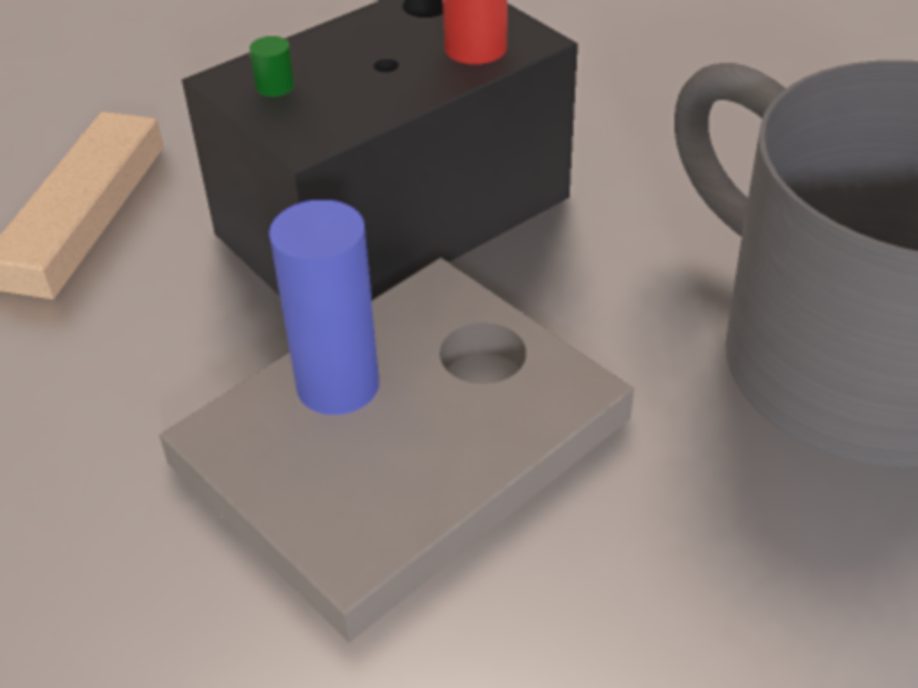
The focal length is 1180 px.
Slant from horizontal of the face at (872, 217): 89°
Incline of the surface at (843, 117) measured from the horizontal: 89°
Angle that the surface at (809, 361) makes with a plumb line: 1°
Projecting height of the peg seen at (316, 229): 5.0 cm
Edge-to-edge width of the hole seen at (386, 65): 0.7 cm
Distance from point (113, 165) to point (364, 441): 14.2 cm
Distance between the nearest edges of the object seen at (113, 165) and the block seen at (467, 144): 3.4 cm
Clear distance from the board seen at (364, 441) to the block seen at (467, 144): 0.7 cm
